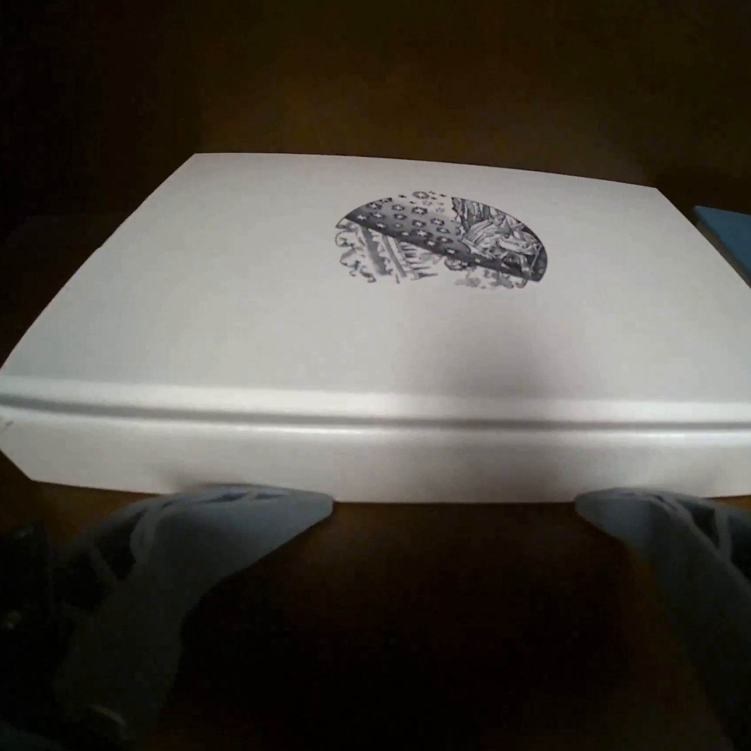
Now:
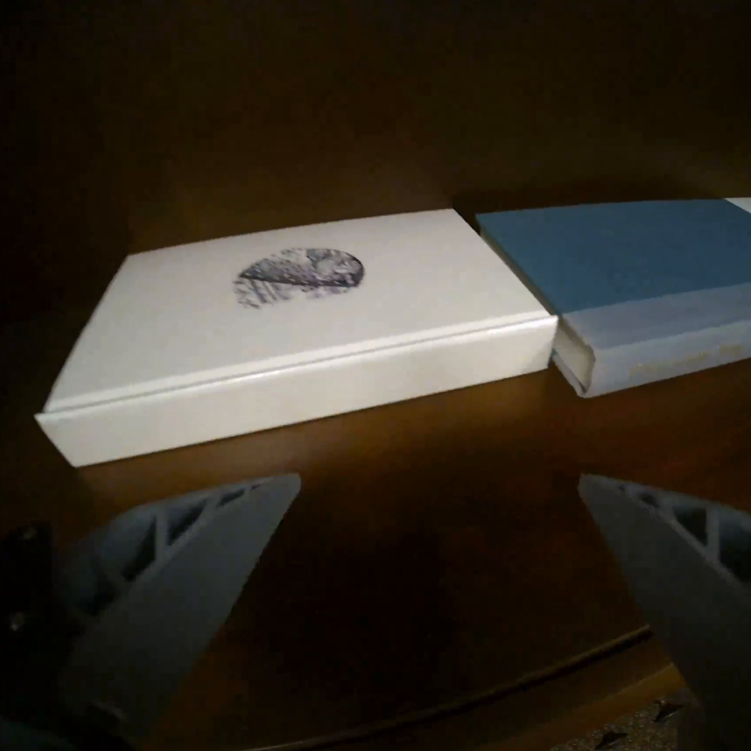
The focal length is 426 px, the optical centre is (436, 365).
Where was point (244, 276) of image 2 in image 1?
[354, 220]
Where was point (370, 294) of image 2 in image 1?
[558, 300]
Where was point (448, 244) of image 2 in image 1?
[671, 245]
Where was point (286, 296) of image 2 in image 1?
[421, 270]
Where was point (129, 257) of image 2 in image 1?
[195, 157]
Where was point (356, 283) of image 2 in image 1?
[536, 275]
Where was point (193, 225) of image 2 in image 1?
[293, 130]
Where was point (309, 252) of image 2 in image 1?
[457, 203]
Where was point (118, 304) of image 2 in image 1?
[156, 224]
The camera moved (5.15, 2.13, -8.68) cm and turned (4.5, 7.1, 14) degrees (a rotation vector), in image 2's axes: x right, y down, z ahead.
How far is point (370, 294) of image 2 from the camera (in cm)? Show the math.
In image 1: (558, 300)
Lens distortion: small
Without the rotation = (558, 300) rotated by (-4.5, -7.1, -14) degrees = (488, 315)
Parallax in x = 488 − 370 = 118 px
Pixels from centre = 488 − 436 = 52 px
Depth = (focal length × move right − pixels from centre × move ahead) ÷ parallax = (426 × 5.15 − 52 × (-8.68)) ÷ 118 = (2193.9 − (-451.36)) ÷ 118 = 2645.26 ÷ 118 = 22.4 cm
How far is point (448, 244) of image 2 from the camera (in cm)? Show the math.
In image 1: (671, 245)
Lens distortion: too large to triangulate
Depth ≈ 26.5 cm
